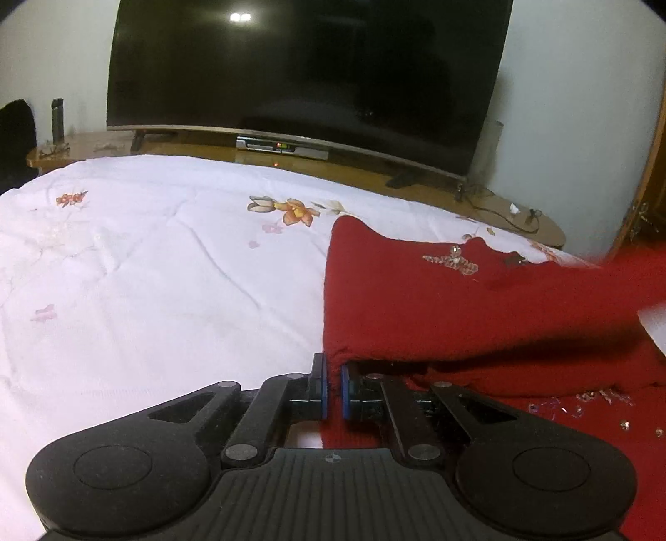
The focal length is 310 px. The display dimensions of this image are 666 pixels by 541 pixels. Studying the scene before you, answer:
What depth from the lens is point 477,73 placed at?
60.9cm

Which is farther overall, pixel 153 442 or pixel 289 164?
pixel 289 164

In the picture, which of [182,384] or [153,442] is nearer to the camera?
[153,442]

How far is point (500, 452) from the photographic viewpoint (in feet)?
0.178

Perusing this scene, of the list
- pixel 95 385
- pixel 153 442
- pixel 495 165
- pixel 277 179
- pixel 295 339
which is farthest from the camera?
pixel 495 165

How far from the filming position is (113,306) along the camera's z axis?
6.01 inches

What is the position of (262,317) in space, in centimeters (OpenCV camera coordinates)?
(-4.3, 1.9, 17.7)

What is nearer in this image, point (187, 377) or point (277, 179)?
point (187, 377)

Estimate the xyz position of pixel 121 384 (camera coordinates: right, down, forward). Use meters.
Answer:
(-0.102, 0.048, 0.117)

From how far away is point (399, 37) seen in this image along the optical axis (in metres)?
0.579

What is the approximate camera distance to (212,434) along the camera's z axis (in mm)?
68

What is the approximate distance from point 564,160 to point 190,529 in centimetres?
137.4

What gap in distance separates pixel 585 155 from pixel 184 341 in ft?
4.646

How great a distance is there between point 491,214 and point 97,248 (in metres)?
0.870

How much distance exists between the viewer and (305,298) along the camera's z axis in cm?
20.0

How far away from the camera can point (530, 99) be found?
802mm

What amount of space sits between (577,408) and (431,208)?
1.086ft

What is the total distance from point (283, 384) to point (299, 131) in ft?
2.624

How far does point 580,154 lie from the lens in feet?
2.828

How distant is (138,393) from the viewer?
0.384 feet

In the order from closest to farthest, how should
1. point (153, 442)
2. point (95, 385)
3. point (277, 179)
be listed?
point (153, 442) < point (95, 385) < point (277, 179)

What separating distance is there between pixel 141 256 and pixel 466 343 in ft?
0.732

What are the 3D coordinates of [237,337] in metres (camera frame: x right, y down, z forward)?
(-0.053, 0.029, 0.161)
